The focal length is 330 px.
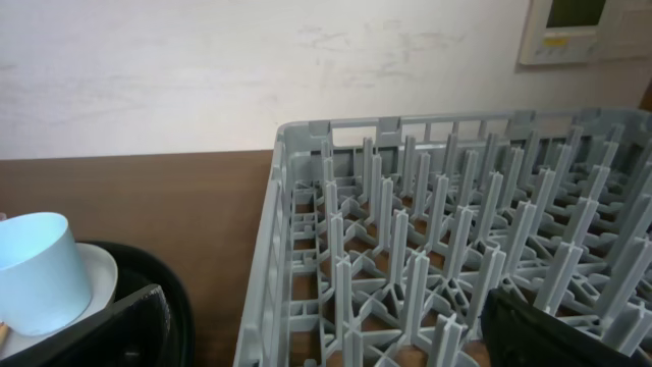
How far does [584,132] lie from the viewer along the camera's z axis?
48.0 centimetres

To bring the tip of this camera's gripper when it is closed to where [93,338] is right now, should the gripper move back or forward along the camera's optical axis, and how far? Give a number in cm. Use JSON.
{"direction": "back", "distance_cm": 2.9}

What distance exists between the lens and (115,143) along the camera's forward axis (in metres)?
0.63

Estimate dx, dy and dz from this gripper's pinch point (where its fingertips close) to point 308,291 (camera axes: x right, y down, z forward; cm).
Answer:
(-1.4, 6.8, 21.9)

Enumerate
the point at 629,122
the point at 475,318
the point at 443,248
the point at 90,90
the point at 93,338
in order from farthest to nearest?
the point at 90,90
the point at 629,122
the point at 443,248
the point at 475,318
the point at 93,338

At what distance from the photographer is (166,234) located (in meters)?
0.41

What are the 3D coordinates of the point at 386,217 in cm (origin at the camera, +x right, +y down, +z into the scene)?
(6.5, 3.6, 34.1)

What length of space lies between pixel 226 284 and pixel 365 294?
0.14 meters

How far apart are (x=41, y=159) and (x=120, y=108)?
0.21 metres

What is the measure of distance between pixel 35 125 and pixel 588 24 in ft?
3.23

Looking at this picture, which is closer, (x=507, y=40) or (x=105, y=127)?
(x=507, y=40)

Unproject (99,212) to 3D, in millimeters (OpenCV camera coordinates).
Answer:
(-319, 43, 468)

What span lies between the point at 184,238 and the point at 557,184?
0.46 metres

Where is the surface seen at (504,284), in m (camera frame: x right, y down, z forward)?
(0.164, 0.092, 0.295)

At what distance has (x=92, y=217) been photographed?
1.493ft

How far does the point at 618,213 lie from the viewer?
0.38 metres

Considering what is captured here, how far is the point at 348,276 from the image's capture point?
23.2 centimetres

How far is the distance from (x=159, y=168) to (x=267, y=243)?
43.9cm

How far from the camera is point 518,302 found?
8.1 centimetres

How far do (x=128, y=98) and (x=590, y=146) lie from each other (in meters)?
0.76

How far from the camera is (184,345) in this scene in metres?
0.26

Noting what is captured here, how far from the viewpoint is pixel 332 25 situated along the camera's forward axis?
0.53m

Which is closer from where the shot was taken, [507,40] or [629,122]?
[629,122]

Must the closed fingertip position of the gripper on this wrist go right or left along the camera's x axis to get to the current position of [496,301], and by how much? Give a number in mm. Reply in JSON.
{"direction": "right", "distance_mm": 47}

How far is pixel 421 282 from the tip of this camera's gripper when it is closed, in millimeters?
155

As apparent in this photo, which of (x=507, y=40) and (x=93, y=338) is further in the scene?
(x=507, y=40)

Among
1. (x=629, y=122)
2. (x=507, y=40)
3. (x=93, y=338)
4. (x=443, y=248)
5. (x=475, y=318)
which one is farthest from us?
(x=507, y=40)
